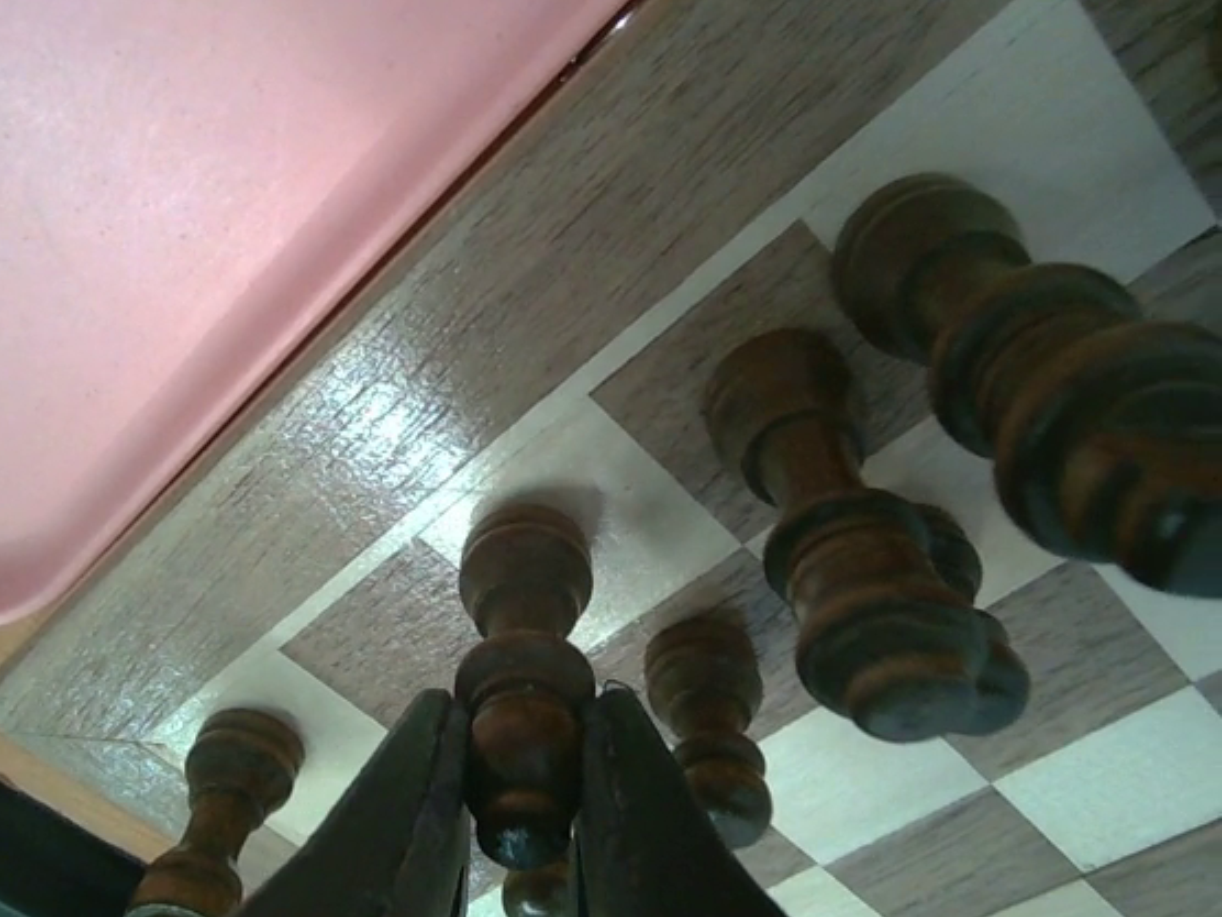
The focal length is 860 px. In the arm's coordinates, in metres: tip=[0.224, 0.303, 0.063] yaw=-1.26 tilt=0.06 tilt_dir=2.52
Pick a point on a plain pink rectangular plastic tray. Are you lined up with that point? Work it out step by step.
Plain pink rectangular plastic tray: at (126, 137)
Going straight down, the gripper lands at: (529, 737)
Gap right in the image ~ -0.056 m
Gap up in the image ~ 0.057 m
Image right, in the arm's axes = (cos(yaw), sin(yaw)) = (cos(-1.26), sin(-1.26)) = (0.306, -0.952)
Image up, in the arm's axes = (-sin(yaw), cos(yaw)) = (0.952, 0.306)
Move = gap right * image right + gap up * image up = -0.056 * (0.306, -0.952) + 0.057 * (0.952, 0.306) = (0.037, 0.071) m
Goal = tip + move = (0.224, 0.303) + (0.037, 0.071) = (0.261, 0.374) m
Distance to move = sqrt(0.037**2 + 0.071**2) = 0.080 m
Lined up (within 0.02 m)? 0.080 >= 0.02, so no
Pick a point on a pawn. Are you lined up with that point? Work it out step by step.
Pawn: at (702, 663)
Going straight down, the gripper lands at: (529, 737)
Gap right in the image ~ 0.022 m
Gap up in the image ~ -0.005 m, after correcting for the viewing angle (in raw pixels, the point is above the landing spot)
Image right, in the arm's axes = (cos(yaw), sin(yaw)) = (cos(-1.26), sin(-1.26)) = (0.306, -0.952)
Image up, in the arm's axes = (-sin(yaw), cos(yaw)) = (0.952, 0.306)
Move = gap right * image right + gap up * image up = 0.022 * (0.306, -0.952) + (-0.005) * (0.952, 0.306) = (0.002, -0.022) m
Goal = tip + move = (0.224, 0.303) + (0.002, -0.022) = (0.226, 0.281) m
Distance to move = sqrt(0.002**2 + (-0.022)**2) = 0.022 m
Lined up (within 0.02 m)? 0.022 >= 0.02, so no
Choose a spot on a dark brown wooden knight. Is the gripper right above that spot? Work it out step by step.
Dark brown wooden knight: at (1093, 401)
Going straight down, the gripper lands at: (529, 737)
Gap right in the image ~ 0.035 m
Gap up in the image ~ 0.053 m
Image right, in the arm's axes = (cos(yaw), sin(yaw)) = (cos(-1.26), sin(-1.26)) = (0.306, -0.952)
Image up, in the arm's axes = (-sin(yaw), cos(yaw)) = (0.952, 0.306)
Move = gap right * image right + gap up * image up = 0.035 * (0.306, -0.952) + 0.053 * (0.952, 0.306) = (0.061, -0.017) m
Goal = tip + move = (0.224, 0.303) + (0.061, -0.017) = (0.285, 0.286) m
Distance to move = sqrt(0.061**2 + (-0.017)**2) = 0.063 m
Lined up (within 0.02 m)? 0.063 >= 0.02, so no
